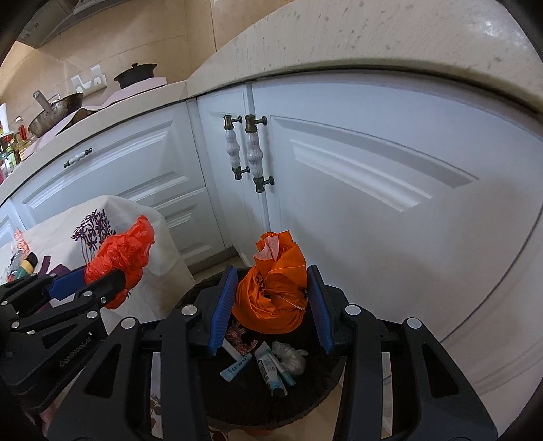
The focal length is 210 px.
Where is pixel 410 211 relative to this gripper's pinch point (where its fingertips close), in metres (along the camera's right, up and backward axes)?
(0.104, 0.042, -0.005)

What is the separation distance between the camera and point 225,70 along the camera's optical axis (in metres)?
0.24

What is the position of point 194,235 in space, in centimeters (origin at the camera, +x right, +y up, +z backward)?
(-31.2, -6.8, -79.5)

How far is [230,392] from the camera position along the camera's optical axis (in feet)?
0.85

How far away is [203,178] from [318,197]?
0.57 meters

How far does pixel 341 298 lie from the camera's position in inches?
3.42

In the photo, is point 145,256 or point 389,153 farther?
point 145,256

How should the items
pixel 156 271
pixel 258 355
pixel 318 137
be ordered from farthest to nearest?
pixel 156 271
pixel 258 355
pixel 318 137

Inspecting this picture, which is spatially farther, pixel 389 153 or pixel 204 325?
pixel 389 153

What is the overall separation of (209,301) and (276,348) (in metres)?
0.32

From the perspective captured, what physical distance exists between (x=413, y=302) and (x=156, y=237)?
47.3 centimetres

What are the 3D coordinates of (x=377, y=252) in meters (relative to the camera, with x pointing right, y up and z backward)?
(0.101, -0.033, -0.181)

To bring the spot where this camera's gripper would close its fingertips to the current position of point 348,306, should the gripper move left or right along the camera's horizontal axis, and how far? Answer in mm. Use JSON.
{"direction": "right", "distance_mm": 31}

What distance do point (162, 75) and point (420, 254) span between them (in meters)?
1.28

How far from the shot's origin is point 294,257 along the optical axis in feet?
0.39

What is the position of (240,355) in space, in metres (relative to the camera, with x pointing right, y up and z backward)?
(-0.064, -0.269, -0.348)

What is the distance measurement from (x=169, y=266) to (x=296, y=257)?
1.365 ft

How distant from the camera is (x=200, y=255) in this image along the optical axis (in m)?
0.85

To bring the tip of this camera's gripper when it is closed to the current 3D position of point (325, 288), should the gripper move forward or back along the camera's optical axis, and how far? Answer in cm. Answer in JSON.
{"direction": "back", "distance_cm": 3.6}

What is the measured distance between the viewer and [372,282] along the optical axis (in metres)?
0.20

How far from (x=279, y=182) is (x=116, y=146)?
1.798 ft

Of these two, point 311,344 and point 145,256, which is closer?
point 145,256

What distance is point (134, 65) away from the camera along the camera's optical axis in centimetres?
56.0

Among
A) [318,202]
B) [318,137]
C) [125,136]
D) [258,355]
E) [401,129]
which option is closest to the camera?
[401,129]

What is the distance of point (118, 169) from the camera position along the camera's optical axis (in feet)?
1.71

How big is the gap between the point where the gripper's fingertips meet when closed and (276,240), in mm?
25

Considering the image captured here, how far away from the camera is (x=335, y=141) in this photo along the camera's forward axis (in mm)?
178
